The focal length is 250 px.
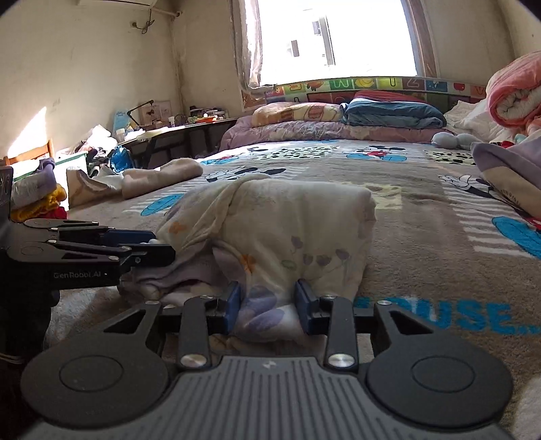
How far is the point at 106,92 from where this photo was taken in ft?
4.968

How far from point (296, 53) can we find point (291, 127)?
2.717ft

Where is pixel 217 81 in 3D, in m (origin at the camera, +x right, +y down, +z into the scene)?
(-0.452, -1.331, 1.985)

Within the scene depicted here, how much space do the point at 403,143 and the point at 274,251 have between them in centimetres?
113.1

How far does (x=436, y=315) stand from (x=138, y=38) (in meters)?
2.685

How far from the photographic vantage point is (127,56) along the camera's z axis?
5.200 feet

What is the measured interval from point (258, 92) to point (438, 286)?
193.2 cm

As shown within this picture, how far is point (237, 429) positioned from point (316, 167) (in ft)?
1.918

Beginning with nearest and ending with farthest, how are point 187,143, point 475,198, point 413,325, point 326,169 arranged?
point 413,325, point 475,198, point 326,169, point 187,143

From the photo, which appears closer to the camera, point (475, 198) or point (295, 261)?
point (295, 261)

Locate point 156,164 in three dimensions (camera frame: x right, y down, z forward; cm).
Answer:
(-100.8, -57.9, 207.8)

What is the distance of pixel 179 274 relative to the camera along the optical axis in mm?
177

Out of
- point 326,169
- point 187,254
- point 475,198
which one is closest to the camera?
point 187,254

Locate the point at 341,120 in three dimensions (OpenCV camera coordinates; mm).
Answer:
(412, -602, 1279)

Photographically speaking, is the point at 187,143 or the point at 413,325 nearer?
the point at 413,325

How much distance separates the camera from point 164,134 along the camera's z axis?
1.494 m

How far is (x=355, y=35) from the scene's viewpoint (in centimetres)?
140.4

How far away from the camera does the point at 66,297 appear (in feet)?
0.678

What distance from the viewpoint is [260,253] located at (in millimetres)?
151

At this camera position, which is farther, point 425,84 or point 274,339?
point 425,84

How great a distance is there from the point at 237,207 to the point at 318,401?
0.143m

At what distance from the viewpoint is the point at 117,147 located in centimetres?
129.2

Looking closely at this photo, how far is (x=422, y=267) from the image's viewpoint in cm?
18.7
